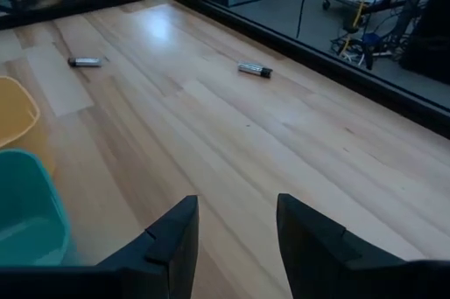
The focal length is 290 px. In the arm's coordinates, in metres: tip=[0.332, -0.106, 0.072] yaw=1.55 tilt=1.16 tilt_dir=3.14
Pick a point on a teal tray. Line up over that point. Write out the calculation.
Teal tray: pixel (3, 227)
Where the gripper would land: (229, 295)
Gap right in the picture ~ -0.151 m
Gap up in the picture ~ 0.041 m
Picture right, in the arm's axes = (cos(yaw), sin(yaw)) = (cos(1.55), sin(1.55)) = (0.021, 1.000)
Picture up, in the arm's axes = (-sin(yaw), cos(yaw)) = (-1.000, 0.021)
Move = gap right * picture right + gap up * picture up = -0.151 * (0.021, 1.000) + 0.041 * (-1.000, 0.021) = (-0.044, -0.150) m
Goal = tip + move = (0.332, -0.106) + (-0.044, -0.150) = (0.288, -0.256) m
Distance to move = sqrt((-0.044)**2 + (-0.150)**2) = 0.156 m
Already lined up (within 0.02 m)? 0.156 >= 0.02, so no
